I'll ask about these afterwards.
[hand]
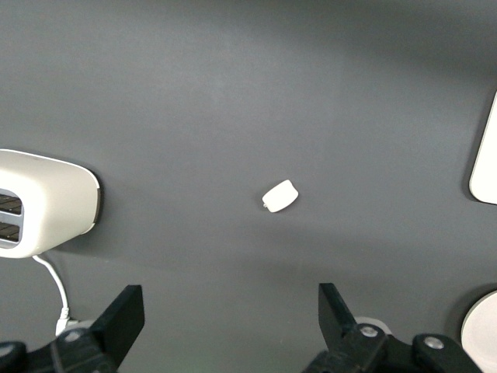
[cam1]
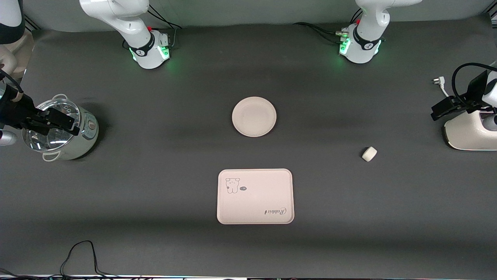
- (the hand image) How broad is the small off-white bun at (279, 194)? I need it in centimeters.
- About 4.3 cm.
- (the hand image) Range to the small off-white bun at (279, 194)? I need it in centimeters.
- About 55.5 cm.
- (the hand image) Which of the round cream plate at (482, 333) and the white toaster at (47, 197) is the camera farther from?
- The round cream plate.
